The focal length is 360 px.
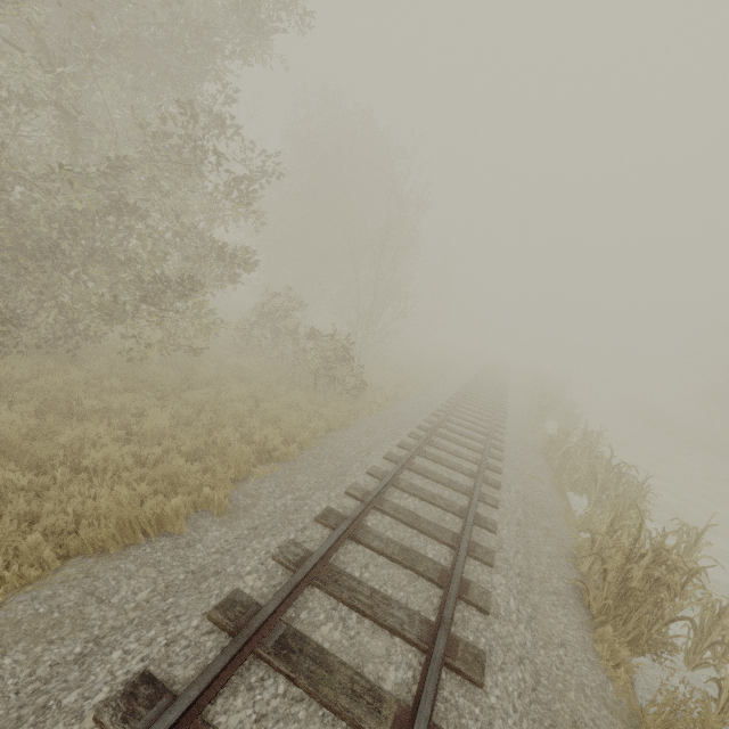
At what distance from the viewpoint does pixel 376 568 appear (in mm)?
4637

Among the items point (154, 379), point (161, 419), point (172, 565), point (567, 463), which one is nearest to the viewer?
point (172, 565)

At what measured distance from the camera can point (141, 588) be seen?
3666 millimetres

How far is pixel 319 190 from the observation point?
24188mm

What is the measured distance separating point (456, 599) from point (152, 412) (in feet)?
22.1

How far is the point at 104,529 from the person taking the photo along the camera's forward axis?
4.07 metres

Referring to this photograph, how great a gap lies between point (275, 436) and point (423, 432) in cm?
452

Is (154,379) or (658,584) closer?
(658,584)

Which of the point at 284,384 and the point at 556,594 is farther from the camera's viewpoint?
the point at 284,384

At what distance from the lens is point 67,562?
4.07 meters

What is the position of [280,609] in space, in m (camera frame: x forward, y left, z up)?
(3.59, 0.83, -2.42)

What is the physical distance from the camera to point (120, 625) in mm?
3262

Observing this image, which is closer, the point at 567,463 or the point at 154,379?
the point at 154,379

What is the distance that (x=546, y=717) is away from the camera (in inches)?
139

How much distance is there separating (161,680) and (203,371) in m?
8.86

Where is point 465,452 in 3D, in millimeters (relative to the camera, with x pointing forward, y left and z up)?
(9812, -2714, -2376)

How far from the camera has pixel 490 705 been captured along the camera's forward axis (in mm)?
3338

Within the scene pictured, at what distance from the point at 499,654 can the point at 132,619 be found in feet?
12.1

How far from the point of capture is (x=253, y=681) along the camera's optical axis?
2.98 metres

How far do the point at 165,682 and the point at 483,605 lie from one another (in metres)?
3.45

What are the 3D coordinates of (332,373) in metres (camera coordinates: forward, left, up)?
(12.55, 1.12, -0.29)

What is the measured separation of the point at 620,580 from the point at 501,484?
3.31 metres

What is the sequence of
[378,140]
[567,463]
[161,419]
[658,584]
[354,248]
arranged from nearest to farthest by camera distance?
1. [658,584]
2. [161,419]
3. [567,463]
4. [354,248]
5. [378,140]
